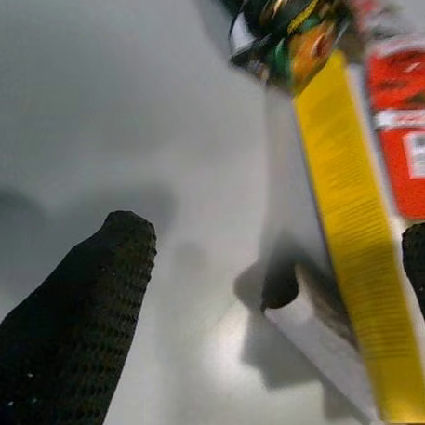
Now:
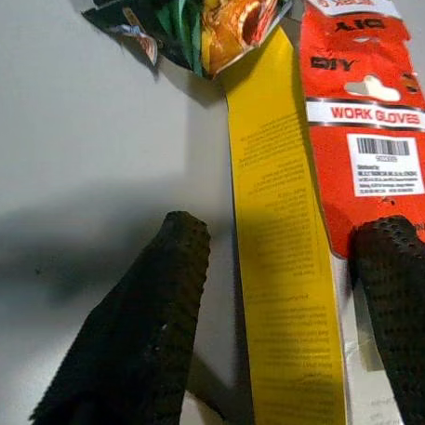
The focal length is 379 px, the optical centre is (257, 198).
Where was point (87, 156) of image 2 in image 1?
[242, 140]
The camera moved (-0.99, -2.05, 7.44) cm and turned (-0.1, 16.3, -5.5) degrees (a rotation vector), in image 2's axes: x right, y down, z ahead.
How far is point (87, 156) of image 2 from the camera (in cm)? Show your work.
Same point in image 1: (242, 140)
Lens distortion: small
Without the rotation = (242, 140) rotated by (0.1, -16.3, 5.5) degrees = (136, 130)
Shift in x = 136 - 87 = 49 px
Pixels from centre = 136 - 257 = -121 px
Depth = (focal length × move right - pixels from centre × move ahead) / shift = (379 × (-0.99) - (-121) × 7.44) / 49 = (-375.21 - (-900.24)) / 49 = 525.03 / 49 = 10.7 cm
